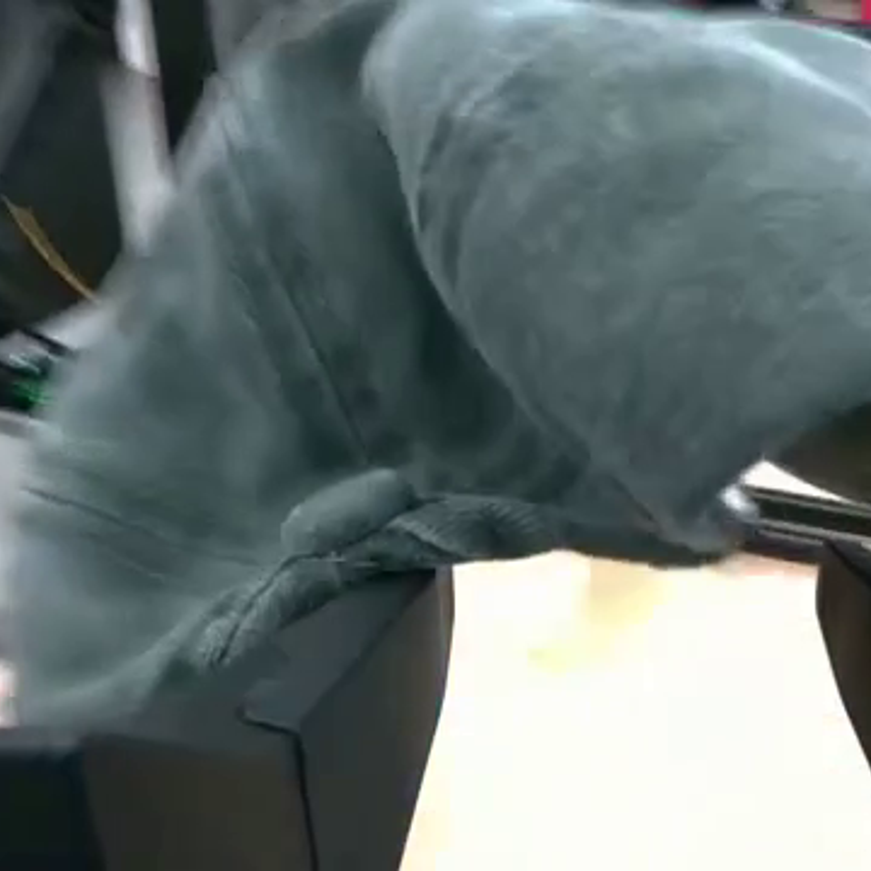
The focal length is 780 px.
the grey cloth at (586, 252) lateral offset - left 0.7 cm
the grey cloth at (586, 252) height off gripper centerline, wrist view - up 4.4 cm
